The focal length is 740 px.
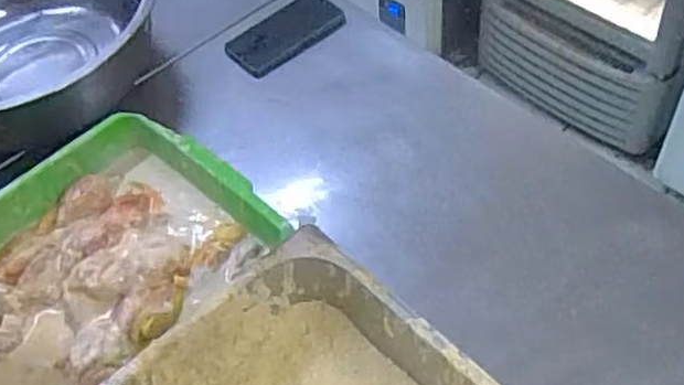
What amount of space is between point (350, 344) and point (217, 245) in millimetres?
168

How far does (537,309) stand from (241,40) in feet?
1.798

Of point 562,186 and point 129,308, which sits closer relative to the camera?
point 129,308

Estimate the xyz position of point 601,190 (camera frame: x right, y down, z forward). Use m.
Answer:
(0.279, -0.004, 0.795)

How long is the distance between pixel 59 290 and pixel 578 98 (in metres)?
1.430

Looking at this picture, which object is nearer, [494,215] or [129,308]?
[129,308]

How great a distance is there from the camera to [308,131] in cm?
93.3

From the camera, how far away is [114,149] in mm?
794

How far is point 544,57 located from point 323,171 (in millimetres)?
1127

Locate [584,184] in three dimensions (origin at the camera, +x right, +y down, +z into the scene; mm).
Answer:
(264, -10, 805)

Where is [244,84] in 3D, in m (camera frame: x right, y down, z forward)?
(-0.131, -0.147, 0.990)

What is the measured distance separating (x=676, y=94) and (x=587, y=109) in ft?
0.706

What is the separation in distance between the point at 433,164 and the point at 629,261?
24.3 cm

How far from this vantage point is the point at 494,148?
865 millimetres

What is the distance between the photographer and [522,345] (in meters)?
0.760

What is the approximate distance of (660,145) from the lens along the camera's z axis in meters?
1.734

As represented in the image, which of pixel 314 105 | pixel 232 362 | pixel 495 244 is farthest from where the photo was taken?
pixel 314 105

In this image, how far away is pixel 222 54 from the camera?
101.1 centimetres

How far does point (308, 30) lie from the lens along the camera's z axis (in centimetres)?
103.6

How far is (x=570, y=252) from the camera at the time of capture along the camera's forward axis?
2.534 feet

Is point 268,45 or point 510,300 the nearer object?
point 510,300

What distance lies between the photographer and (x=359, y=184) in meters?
0.877

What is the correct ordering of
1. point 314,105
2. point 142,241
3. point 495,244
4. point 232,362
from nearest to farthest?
point 232,362 < point 142,241 < point 495,244 < point 314,105
